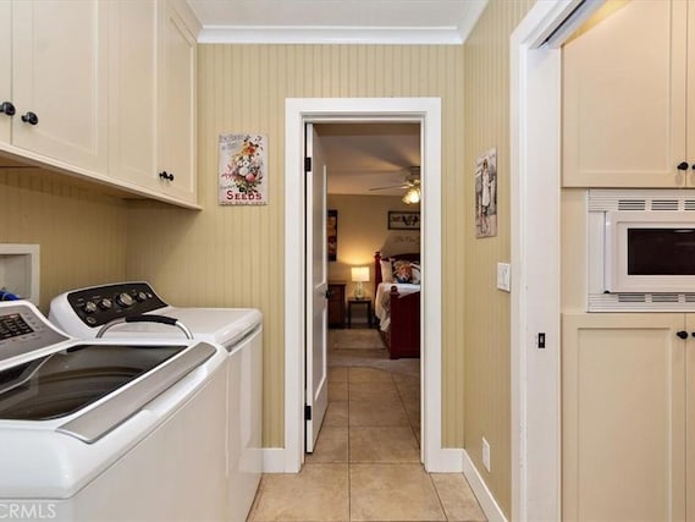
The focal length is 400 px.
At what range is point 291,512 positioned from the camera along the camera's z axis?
6.02 ft

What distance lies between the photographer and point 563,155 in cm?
145

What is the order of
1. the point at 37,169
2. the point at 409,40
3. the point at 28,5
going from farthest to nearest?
the point at 409,40, the point at 37,169, the point at 28,5

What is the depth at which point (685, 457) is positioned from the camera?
1.48 metres

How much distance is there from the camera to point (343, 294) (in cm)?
639

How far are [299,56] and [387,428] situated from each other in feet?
7.87

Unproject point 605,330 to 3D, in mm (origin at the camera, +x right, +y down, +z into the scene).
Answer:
(971, 262, 1484)

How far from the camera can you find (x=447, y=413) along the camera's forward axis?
2188 mm

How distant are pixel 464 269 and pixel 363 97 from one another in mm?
1101

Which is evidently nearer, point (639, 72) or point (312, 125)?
point (639, 72)

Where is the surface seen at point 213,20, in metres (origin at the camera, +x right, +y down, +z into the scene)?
(-0.70, -1.26, 2.09)

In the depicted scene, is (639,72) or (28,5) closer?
(28,5)

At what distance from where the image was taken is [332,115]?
2.20 m

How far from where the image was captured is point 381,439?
2560mm

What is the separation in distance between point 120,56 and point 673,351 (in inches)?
90.9

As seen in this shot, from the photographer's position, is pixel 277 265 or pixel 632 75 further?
pixel 277 265

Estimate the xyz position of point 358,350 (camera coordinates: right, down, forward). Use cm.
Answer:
(14, 111, 495)

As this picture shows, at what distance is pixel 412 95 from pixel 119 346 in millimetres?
1845

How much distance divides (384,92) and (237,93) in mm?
808

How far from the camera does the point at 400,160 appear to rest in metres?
4.82

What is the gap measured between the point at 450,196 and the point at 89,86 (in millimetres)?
1669

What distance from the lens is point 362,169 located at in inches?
208

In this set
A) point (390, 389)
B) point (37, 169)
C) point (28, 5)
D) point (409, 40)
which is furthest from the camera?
point (390, 389)
